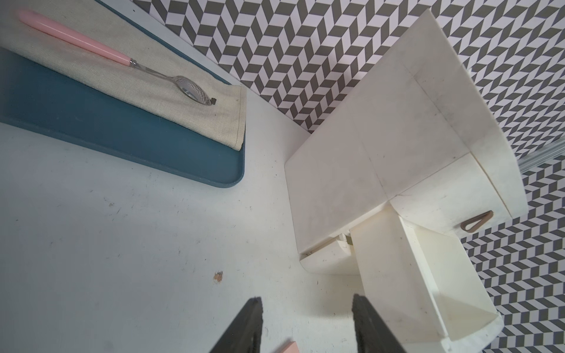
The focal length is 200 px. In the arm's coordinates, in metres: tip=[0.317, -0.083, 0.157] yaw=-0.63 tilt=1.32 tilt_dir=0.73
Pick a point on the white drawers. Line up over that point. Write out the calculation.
White drawers: pixel (397, 137)
Where the gripper would land: (198, 343)
Offset right in the picture ~ 0.092 m
Offset up in the picture ~ 0.160 m
Picture right, in the arm's axes = (cos(yaw), sin(yaw)) = (cos(-0.63), sin(-0.63)) = (0.808, -0.589)
Picture up, in the arm's axes = (-sin(yaw), cos(yaw)) = (0.589, 0.808)
Move = offset right * picture right + offset up * picture up = 0.092 * (0.808, -0.589) + 0.160 * (0.589, 0.808) = (0.169, 0.075) m
New position = tip + move = (0.317, -0.083) + (0.169, 0.075) = (0.486, -0.008) m
Length of the move = sqrt(0.169**2 + 0.075**2) = 0.185 m
Lined up to begin with (within 0.02 m)? 0.185 >= 0.02, so no
